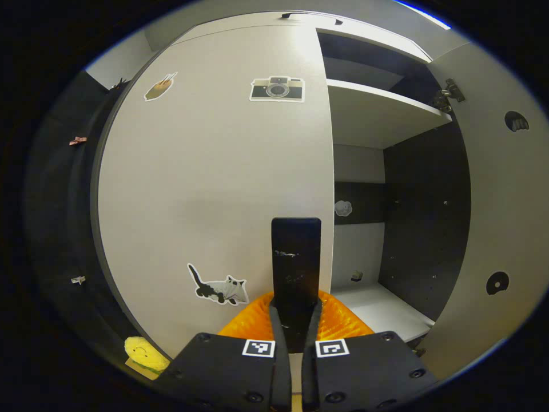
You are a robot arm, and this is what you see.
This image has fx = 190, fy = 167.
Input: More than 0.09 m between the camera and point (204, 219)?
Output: Yep.
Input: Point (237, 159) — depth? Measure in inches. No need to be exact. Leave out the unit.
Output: 6
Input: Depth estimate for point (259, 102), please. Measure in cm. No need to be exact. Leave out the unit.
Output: 14
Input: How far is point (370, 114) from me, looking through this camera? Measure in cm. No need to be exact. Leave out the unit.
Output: 24
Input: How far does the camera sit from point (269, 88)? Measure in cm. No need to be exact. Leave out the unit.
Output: 14
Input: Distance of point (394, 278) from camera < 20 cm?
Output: Nope.
